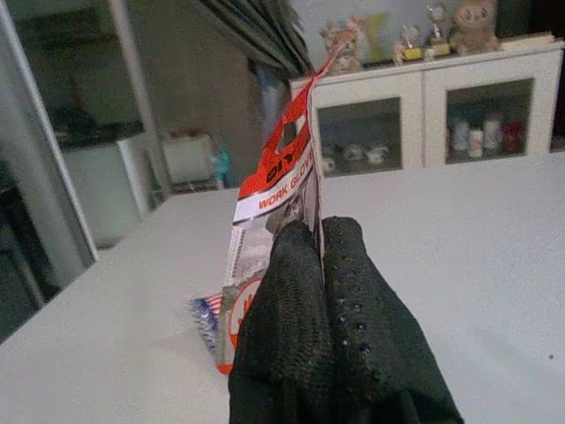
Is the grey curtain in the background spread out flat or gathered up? The curtain is gathered up in folds.
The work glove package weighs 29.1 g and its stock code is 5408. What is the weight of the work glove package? 29.1 g
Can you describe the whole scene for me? A black gripper reaches over a white tabletop towards a red and white work glove package. Behind the table is a white cabinet with glass panels, with plush toys and trophies on top. A grey curtain and another area of the home can be seen to the left of it.
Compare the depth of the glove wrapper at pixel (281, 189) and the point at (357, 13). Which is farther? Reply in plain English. Looks like the point at (357, 13).
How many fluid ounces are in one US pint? 16 fluid ounces
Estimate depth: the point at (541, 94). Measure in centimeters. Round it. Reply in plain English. Close to 95 cm.
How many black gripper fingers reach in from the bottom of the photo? Two
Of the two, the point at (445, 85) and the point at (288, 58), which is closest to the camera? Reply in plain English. The point at (445, 85) is closer.
